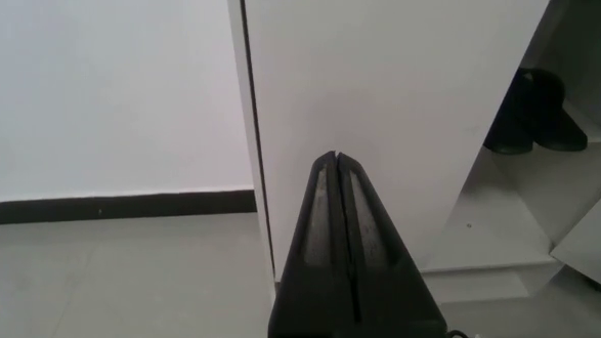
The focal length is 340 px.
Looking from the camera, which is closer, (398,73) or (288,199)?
(398,73)

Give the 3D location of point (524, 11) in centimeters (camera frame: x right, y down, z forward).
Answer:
(17.9, -12.5, 26.6)

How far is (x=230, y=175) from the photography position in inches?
28.57

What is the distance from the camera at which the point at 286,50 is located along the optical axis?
269 millimetres

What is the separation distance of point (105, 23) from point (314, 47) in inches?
15.88

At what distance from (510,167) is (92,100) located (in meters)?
0.80

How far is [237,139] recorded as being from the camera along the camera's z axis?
2.180 feet

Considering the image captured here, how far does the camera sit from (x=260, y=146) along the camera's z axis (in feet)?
1.08

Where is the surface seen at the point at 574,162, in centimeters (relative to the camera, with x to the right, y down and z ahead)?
(42.9, -1.0, 51.3)

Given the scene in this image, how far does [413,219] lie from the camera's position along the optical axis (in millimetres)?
438

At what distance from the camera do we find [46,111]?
60.4 cm

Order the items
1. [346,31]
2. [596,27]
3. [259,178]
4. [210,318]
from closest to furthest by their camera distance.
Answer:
[346,31] < [259,178] < [596,27] < [210,318]

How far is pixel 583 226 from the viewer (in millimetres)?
484

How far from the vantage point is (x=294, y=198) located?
1.258ft

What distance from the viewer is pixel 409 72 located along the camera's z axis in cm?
29.2

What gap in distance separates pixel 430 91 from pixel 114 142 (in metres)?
0.59

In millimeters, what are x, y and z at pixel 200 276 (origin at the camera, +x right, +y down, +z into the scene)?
(-203, 217, 681)

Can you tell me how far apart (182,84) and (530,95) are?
54.9cm

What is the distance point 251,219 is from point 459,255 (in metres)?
0.44

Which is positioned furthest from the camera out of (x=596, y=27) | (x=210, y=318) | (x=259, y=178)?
(x=210, y=318)

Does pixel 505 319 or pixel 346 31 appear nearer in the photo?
pixel 346 31

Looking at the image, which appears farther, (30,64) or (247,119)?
(30,64)

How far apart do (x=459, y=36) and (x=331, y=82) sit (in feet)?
0.36
